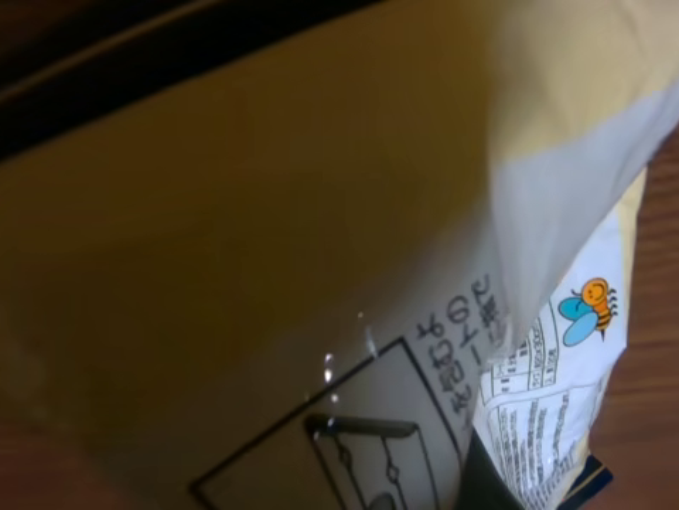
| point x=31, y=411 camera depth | 0.174 meters |
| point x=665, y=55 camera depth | 0.126 meters |
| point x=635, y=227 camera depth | 0.157 meters |
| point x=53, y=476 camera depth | 0.194 meters |
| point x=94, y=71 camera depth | 0.117 meters |
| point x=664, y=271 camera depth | 0.170 meters |
